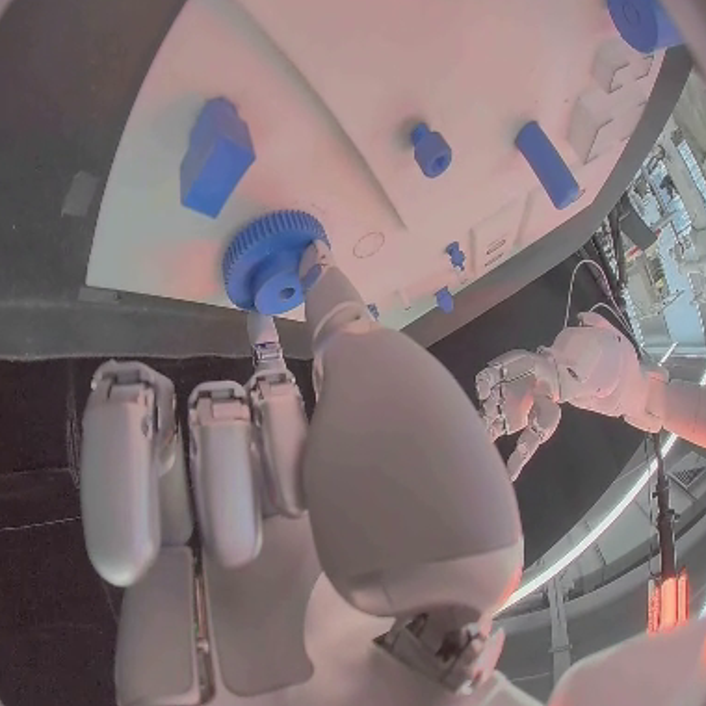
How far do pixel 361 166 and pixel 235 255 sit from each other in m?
0.069

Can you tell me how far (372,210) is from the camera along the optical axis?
0.453 ft

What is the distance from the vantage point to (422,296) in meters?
0.322

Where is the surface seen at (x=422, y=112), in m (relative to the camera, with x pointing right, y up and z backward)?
(0.028, 0.074, -0.078)

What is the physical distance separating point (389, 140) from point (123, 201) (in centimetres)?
10.6

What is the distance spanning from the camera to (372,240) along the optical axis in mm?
166

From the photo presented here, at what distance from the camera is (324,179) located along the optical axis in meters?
0.104

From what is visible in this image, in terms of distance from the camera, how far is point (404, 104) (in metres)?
0.073

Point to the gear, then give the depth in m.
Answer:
(272, 262), 0.113 m

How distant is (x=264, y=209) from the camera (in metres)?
0.104

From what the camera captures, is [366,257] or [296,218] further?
[366,257]

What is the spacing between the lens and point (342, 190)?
115mm

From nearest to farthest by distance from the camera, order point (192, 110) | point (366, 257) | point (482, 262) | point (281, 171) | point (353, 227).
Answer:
point (192, 110)
point (281, 171)
point (353, 227)
point (366, 257)
point (482, 262)

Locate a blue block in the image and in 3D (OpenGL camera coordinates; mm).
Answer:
(214, 155), at (-34, 41, -50)

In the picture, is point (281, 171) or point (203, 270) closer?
point (281, 171)

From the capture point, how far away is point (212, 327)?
0.185 meters

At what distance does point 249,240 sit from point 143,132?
0.197 feet

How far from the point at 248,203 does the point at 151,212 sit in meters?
0.042

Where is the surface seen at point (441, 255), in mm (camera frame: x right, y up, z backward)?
(88, 77, -233)
